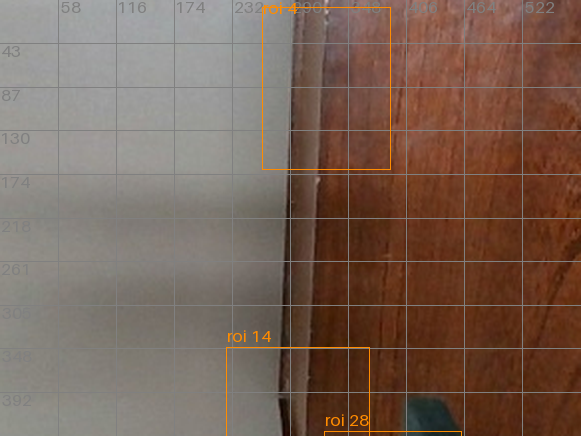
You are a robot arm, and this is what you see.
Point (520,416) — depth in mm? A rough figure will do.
427 millimetres
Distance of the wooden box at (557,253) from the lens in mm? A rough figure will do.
405 millimetres
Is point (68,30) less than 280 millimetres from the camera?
no
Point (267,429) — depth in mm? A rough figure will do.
653 millimetres
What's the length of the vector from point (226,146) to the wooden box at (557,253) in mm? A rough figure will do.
271 millimetres
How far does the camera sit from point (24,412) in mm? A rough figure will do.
634 millimetres
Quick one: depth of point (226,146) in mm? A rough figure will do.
590 millimetres
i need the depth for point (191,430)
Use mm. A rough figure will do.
649 millimetres
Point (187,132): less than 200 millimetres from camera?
no
